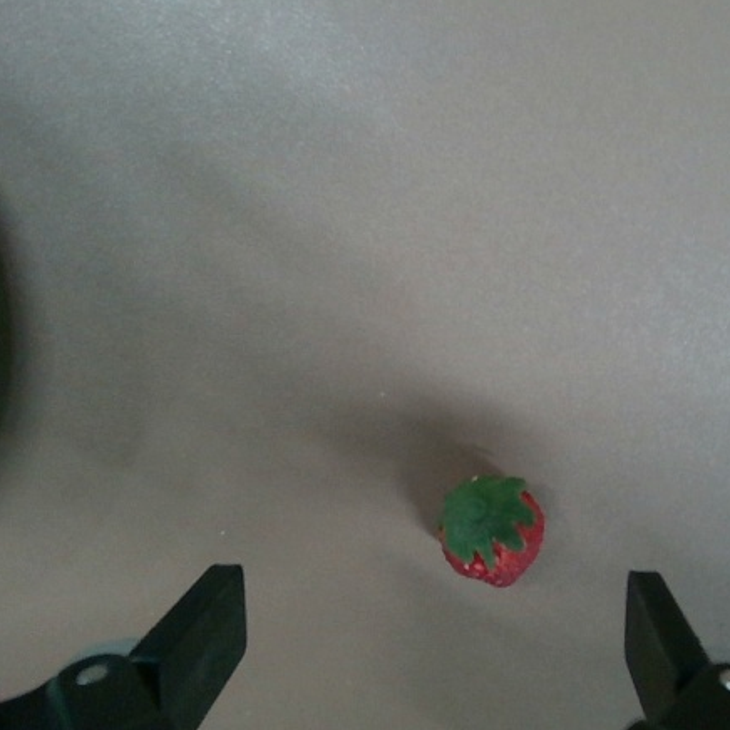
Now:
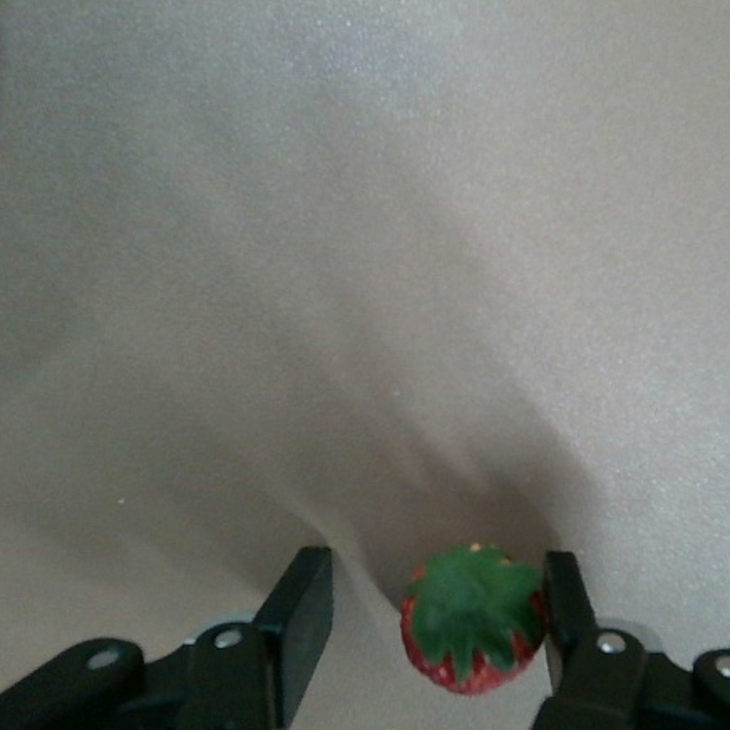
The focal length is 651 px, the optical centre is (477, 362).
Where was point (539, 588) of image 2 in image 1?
[529, 490]
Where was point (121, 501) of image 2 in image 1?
[223, 532]
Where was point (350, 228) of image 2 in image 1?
[308, 290]
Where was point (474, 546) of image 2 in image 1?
[474, 478]
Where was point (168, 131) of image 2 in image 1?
[159, 268]
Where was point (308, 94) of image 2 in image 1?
[244, 207]
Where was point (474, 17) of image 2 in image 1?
[338, 109]
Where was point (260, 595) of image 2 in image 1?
[341, 565]
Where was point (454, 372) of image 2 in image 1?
[418, 364]
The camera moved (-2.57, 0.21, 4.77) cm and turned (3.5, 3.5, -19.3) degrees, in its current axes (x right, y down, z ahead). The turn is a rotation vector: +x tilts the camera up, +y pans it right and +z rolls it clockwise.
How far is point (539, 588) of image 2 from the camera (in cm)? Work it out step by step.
In image 1: (529, 490)
Lens distortion: small
Corrected for the turn = (529, 490) rotated by (-3.5, -3.5, 19.3) degrees = (438, 535)
Parallax in x = 438 - 539 = -101 px
Pixels from centre = 438 - 477 = -39 px
Depth = (focal length * move right - pixels from centre * move ahead) / parallax = (651 * (-2.57) - (-39) * 4.77) / (-101) = (-1673.07 - (-186.03)) / (-101) = -1487.04 / (-101) = 14.7 cm
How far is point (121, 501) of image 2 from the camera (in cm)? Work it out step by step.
In image 1: (223, 532)
Lens distortion: small
Corrected for the turn = (223, 532) rotated by (-3.5, -3.5, 19.3) degrees = (122, 475)
Parallax in y = 475 - 501 = -26 px
Pixels from centre = 475 - 362 = 113 px
Depth = (focal length * move down - pixels from centre * move ahead) / parallax = (651 * 0.21 - 113 * 4.77) / (-26) = (136.71 - 539.01) / (-26) = -402.3 / (-26) = 15.5 cm
